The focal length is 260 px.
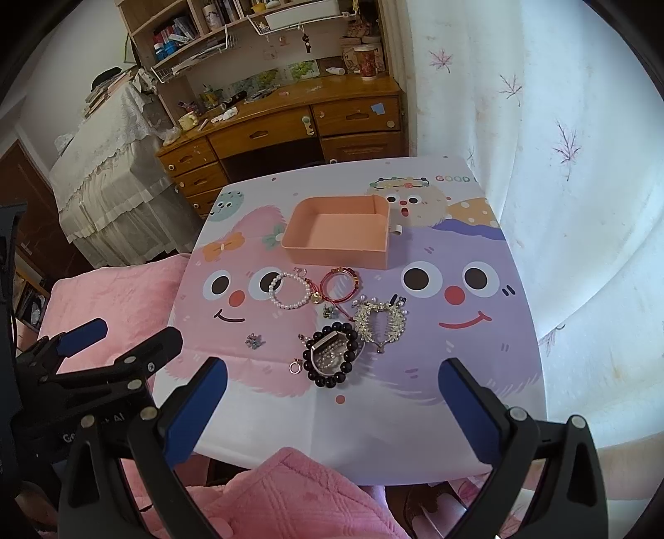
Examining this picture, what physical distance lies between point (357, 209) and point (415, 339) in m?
0.27

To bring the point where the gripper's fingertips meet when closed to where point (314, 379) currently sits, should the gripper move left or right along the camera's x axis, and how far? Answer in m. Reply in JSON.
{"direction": "left", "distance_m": 0.026}

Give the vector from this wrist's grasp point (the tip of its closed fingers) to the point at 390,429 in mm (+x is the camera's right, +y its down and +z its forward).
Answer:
(73, 149, 154)

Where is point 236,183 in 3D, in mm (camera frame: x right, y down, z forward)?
(-276, -292, 649)

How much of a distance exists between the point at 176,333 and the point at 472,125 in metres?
0.61

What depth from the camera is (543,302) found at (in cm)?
27.6

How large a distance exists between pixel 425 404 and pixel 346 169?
528 mm

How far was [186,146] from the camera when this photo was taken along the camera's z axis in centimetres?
92.9

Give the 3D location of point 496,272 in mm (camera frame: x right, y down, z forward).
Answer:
(274, -23, 361)

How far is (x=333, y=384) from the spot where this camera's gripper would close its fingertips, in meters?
0.20

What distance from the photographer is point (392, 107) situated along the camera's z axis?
30.35 inches

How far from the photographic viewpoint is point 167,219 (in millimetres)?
1214

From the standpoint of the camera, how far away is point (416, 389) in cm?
30.3

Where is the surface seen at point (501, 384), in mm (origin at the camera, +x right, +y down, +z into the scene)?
(233, 136, 275)

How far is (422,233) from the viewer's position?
0.43 m

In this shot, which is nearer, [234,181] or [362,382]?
[362,382]

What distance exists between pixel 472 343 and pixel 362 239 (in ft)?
0.83

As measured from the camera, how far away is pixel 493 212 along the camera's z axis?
0.43 meters

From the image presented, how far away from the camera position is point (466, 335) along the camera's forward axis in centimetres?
32.4

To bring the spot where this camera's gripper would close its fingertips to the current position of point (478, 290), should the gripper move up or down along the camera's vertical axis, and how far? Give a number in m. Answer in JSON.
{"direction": "up", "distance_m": 0.029}

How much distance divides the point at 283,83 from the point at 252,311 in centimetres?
139.0

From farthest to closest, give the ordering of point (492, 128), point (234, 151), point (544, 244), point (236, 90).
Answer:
point (236, 90)
point (234, 151)
point (492, 128)
point (544, 244)

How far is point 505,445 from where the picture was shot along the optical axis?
0.06 m

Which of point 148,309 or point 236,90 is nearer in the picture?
point 148,309

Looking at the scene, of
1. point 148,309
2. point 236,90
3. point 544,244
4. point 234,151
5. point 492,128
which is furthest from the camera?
point 236,90

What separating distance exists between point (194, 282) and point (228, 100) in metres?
1.15

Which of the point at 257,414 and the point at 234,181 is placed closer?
the point at 257,414
